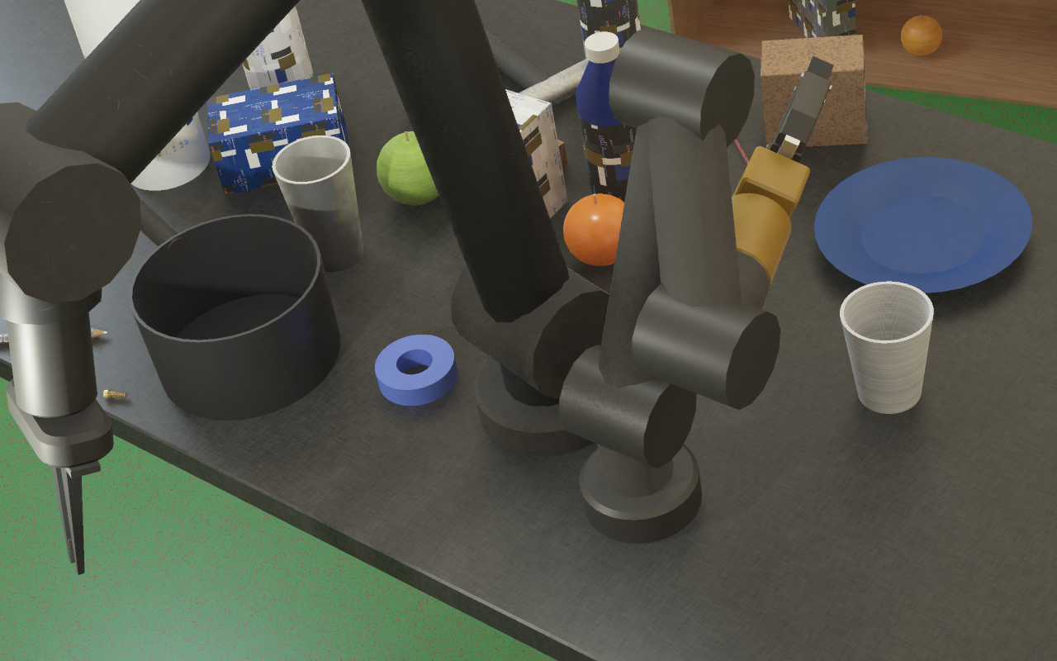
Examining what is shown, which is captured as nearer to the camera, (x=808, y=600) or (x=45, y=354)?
(x=45, y=354)

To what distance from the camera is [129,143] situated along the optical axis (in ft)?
4.126

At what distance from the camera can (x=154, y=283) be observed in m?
1.781

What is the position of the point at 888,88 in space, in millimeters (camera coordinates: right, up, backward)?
(613, 411, -3393)

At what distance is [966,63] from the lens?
3.403m

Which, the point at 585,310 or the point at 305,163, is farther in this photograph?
the point at 305,163

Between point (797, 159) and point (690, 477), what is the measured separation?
0.260 metres

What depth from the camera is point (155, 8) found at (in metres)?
1.257

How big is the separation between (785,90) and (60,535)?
4.821ft

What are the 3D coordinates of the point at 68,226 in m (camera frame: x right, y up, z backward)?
(-0.286, 0.064, -1.241)

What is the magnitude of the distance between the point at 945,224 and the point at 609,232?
30.2 cm

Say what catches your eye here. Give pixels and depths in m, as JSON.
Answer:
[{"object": "cup", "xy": [888, 362], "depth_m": 1.576}, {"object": "plate", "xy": [923, 224], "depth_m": 1.788}]

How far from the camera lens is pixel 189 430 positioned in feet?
5.692

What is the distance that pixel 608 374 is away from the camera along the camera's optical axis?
1.493 meters

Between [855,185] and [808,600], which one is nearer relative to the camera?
[808,600]

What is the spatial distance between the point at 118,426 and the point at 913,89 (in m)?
1.963

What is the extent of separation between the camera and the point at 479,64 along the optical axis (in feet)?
4.607

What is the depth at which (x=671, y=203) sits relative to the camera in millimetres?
1404
